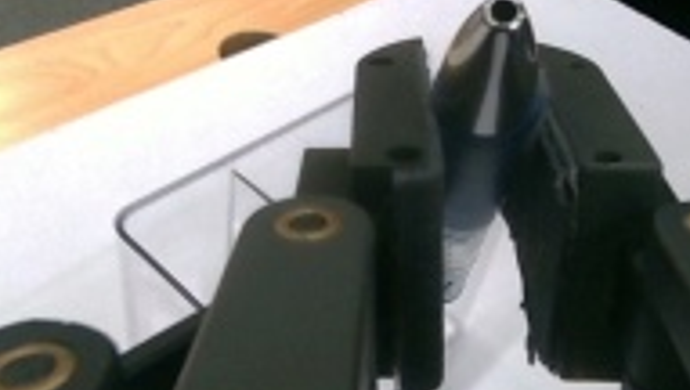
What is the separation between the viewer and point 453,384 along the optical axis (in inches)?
12.25

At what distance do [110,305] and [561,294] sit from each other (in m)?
0.263

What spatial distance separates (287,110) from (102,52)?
0.127m

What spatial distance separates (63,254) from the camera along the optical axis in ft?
1.097

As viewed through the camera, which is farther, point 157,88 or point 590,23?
point 590,23

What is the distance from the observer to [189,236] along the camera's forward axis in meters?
0.241

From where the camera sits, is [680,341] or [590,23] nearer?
[680,341]

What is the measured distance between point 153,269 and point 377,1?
36.2cm

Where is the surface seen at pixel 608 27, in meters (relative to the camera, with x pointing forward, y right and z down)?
(0.554, 0.193, -0.123)

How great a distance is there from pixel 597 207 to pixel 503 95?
0.018 metres

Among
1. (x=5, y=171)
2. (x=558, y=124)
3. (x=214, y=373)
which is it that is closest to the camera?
(x=214, y=373)

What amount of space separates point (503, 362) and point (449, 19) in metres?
0.275

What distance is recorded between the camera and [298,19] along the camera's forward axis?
532 millimetres

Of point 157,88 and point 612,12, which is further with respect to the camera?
point 612,12

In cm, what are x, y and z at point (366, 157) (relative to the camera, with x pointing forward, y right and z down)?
(8.4, 0.3, -0.4)

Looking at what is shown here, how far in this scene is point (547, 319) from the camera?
8.8cm

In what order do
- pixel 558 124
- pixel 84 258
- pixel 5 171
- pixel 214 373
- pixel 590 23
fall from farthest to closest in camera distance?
pixel 590 23 → pixel 5 171 → pixel 84 258 → pixel 558 124 → pixel 214 373

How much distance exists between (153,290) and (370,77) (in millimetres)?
131

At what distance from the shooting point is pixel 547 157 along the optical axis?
0.293 ft

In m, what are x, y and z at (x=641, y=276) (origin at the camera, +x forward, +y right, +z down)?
(0.078, 0.030, 0.008)

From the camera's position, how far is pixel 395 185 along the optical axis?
80mm

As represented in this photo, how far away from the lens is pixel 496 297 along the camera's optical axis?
1.140ft

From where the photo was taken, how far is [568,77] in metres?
0.100
